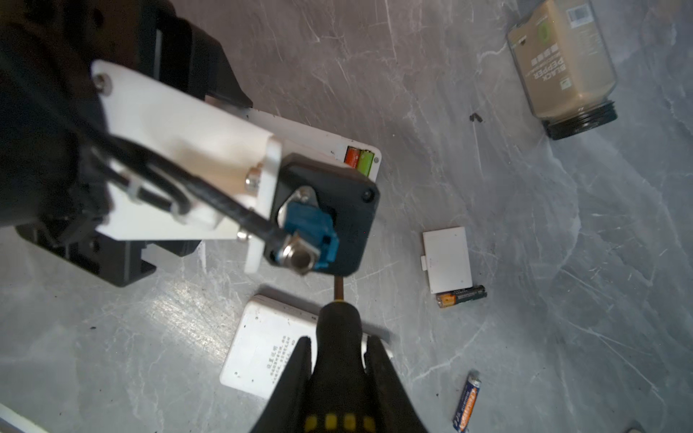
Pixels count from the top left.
If you were moving the toppled pepper jar instead, would you move it right or left, as the camera sees it, to put it dead centre?
A: left B: right
-> A
To set a sponge in the same half of the image as the toppled pepper jar, should the robot put it in the right or left half?
A: left B: right
-> B
